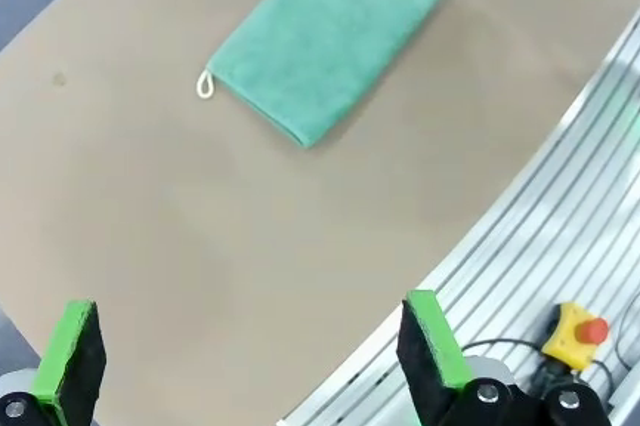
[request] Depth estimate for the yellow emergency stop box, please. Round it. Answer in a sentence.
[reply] The yellow emergency stop box sits about 0.62 meters away.
